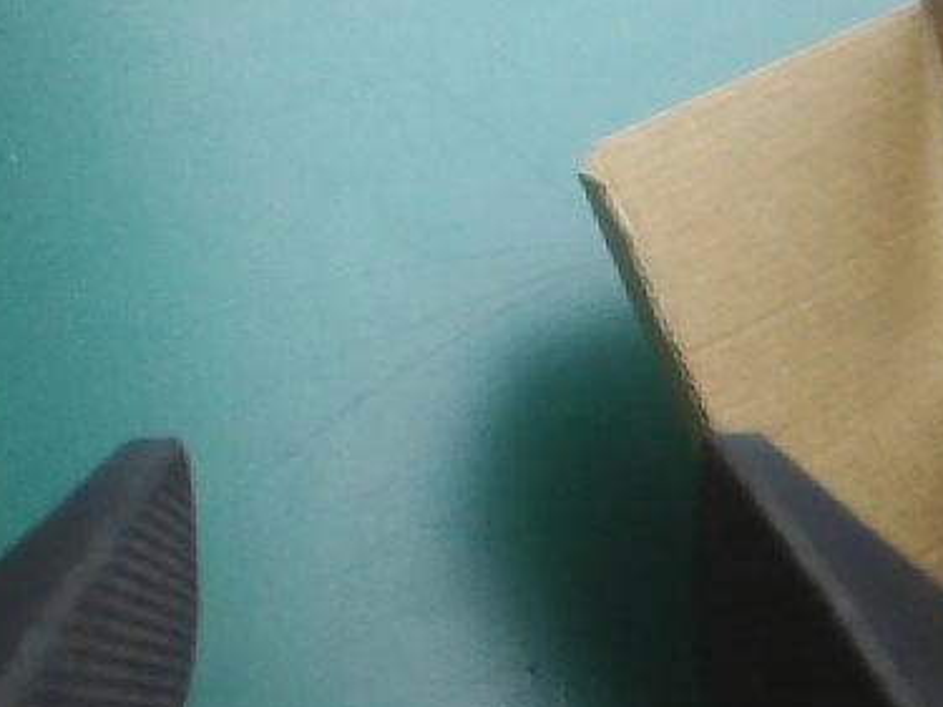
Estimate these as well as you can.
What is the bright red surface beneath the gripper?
The surface is teal-green, not red.
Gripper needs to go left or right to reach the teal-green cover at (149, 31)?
left
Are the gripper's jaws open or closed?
Open
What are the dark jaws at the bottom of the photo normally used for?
They are used for gripping and holding objects.
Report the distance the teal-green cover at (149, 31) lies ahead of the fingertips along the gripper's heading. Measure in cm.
30.2
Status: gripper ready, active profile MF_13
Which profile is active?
MF_13
